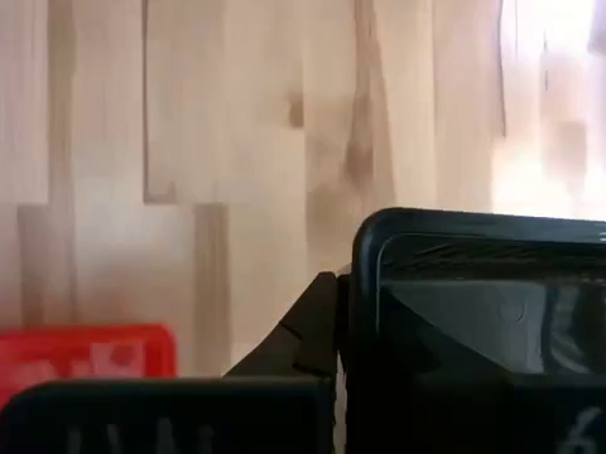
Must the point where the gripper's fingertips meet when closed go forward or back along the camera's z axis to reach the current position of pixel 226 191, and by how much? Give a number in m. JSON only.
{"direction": "forward", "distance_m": 0.116}

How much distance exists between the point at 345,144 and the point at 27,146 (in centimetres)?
16.4

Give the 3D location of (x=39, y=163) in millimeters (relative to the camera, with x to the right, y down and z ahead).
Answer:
(-127, -31, 199)

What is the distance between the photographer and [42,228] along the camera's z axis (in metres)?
0.199

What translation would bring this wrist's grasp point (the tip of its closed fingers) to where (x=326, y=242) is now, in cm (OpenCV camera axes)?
(0.1, -0.9, 13.1)

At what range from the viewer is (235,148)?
0.226 metres

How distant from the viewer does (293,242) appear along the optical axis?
9.25 inches

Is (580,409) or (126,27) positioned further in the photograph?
(126,27)

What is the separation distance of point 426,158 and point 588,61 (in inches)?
6.46

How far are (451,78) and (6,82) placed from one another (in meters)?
0.249

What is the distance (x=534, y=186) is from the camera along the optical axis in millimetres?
285

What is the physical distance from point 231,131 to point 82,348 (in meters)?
0.130

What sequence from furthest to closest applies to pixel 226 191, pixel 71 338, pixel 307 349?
pixel 226 191 > pixel 71 338 > pixel 307 349

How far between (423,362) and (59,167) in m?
0.202

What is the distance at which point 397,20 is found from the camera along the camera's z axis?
0.257 meters

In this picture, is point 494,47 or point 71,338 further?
point 494,47

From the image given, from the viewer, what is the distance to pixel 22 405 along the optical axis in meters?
0.035

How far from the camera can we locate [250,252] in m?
0.228

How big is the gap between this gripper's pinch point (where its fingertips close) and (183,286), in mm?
132

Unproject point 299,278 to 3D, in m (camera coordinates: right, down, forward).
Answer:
(-0.002, 0.029, 0.235)

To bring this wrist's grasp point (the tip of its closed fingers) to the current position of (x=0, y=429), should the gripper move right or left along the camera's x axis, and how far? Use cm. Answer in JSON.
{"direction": "left", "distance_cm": 3.8}

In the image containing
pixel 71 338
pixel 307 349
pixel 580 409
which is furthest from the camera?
pixel 71 338

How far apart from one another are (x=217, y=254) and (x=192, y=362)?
58mm

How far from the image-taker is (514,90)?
282 mm

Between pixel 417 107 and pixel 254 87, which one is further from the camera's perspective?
pixel 417 107

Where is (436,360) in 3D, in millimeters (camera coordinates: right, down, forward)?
(20, 20, 63)

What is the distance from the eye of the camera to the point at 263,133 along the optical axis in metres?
0.231
